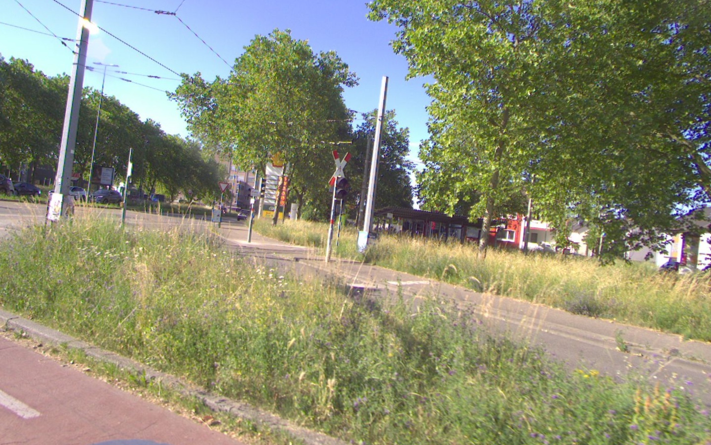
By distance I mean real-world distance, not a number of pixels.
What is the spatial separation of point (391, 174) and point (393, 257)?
39608 millimetres

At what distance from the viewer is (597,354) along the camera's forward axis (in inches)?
337

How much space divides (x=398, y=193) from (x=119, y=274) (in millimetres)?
53427

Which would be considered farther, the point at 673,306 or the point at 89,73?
the point at 89,73

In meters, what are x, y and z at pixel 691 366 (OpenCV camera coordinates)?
(5.43, 2.25, 8.41)

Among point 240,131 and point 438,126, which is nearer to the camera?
point 438,126

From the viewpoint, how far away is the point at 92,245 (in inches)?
300

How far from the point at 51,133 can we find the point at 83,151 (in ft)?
32.3

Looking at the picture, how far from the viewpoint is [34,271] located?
241 inches

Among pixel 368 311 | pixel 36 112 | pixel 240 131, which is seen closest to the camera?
pixel 368 311

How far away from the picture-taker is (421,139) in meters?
18.6

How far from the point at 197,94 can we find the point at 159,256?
3567 centimetres

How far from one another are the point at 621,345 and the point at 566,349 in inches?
56.5

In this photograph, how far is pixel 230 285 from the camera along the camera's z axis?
6515 millimetres

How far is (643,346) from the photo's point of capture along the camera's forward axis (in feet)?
30.4

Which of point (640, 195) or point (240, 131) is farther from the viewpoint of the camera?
point (240, 131)

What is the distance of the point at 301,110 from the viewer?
32.5 m

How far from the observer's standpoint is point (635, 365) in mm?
8016

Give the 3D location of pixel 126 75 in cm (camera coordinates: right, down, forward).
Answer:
(-792, -486, 1621)

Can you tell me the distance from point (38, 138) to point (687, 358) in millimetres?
69068

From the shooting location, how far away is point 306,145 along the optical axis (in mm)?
31896

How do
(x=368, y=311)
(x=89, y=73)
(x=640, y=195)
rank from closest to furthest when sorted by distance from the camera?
(x=368, y=311), (x=89, y=73), (x=640, y=195)

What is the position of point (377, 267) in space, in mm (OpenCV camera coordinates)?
(735, 1544, 17553)
